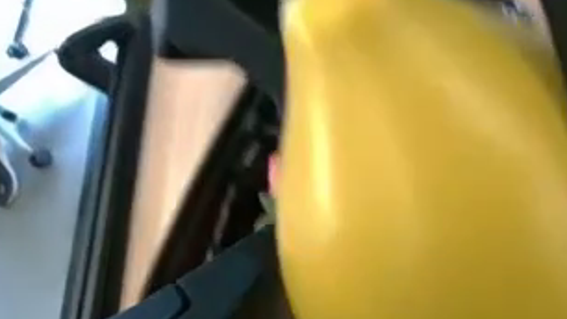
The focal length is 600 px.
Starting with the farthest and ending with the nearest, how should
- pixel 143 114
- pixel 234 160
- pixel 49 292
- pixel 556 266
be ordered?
1. pixel 49 292
2. pixel 143 114
3. pixel 234 160
4. pixel 556 266

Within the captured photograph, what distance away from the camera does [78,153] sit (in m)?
2.136

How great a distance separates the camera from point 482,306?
6.0 centimetres

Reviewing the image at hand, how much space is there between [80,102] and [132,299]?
77.66 inches

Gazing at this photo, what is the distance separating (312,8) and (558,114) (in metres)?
0.029

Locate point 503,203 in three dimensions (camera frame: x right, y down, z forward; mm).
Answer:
(22, 4, 57)

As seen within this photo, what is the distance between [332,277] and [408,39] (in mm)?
27

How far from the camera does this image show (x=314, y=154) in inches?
2.70

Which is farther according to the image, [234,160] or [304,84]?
[234,160]

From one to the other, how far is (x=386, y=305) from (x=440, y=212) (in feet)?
0.040

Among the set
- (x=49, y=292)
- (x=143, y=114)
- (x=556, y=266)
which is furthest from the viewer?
(x=49, y=292)

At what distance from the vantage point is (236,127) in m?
0.326

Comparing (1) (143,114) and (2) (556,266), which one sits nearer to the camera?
(2) (556,266)

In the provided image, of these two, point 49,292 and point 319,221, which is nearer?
point 319,221

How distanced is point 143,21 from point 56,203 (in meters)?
1.751

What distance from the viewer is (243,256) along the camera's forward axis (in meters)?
0.087

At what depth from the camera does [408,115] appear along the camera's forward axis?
62 millimetres

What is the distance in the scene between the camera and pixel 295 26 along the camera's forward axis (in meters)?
0.068

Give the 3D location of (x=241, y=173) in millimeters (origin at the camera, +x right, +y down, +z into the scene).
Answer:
(-21, 7, 327)

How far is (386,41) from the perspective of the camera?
0.207 feet

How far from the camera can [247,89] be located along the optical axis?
0.329 meters

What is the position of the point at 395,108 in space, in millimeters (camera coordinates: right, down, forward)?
(12, -5, 62)
